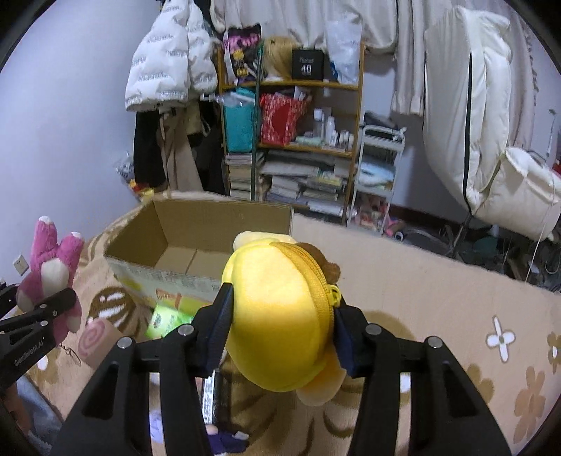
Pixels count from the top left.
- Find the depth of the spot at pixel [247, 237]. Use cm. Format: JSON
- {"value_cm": 14.0}
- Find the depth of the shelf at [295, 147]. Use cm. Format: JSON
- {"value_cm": 97.9}
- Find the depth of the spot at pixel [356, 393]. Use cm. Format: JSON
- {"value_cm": 19.8}
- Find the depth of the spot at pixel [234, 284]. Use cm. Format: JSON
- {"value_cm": 11.0}
